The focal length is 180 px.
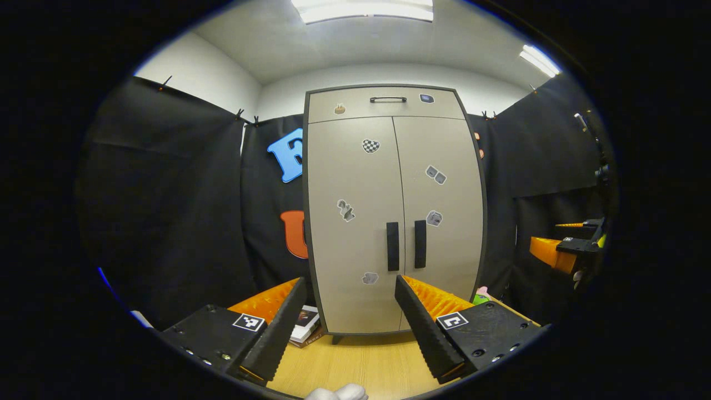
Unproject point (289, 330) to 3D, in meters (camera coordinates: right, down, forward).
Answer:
(-0.042, 0.096, 0.085)

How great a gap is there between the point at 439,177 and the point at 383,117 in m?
0.251

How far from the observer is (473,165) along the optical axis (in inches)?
16.89

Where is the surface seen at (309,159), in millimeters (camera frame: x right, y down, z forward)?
(-118, -137, 457)

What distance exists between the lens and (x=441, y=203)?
44.7 cm

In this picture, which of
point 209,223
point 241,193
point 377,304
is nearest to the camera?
point 377,304

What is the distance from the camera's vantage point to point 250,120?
3.058 feet

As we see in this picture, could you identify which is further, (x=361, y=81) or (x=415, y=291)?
(x=361, y=81)

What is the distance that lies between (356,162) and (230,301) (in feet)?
3.200

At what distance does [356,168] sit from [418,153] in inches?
7.04

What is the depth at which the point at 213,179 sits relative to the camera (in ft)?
2.242

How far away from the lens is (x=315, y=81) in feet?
4.164

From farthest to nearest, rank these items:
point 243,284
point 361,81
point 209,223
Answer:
point 361,81
point 243,284
point 209,223

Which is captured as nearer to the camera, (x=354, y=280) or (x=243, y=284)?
(x=354, y=280)

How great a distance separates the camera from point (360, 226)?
450mm

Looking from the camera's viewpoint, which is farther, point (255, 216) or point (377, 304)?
point (255, 216)

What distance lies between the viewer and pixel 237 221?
0.808 meters

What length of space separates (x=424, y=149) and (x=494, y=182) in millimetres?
630

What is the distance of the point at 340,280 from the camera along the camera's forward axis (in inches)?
17.69

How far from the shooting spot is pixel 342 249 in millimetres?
450

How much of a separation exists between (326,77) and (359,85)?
1232 millimetres

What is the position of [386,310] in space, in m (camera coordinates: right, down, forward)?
(0.103, 0.368, 0.444)

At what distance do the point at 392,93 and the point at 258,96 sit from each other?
163.7cm
